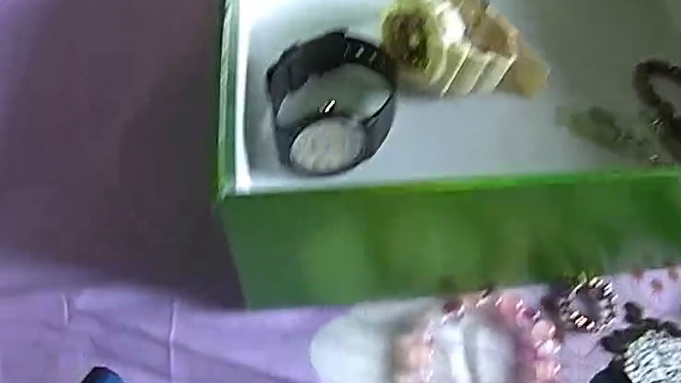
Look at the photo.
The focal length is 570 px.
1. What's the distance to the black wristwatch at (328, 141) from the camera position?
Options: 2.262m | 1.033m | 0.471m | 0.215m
0.215m
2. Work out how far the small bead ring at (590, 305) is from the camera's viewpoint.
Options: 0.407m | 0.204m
0.204m
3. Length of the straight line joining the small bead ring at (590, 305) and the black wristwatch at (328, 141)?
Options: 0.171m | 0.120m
0.120m
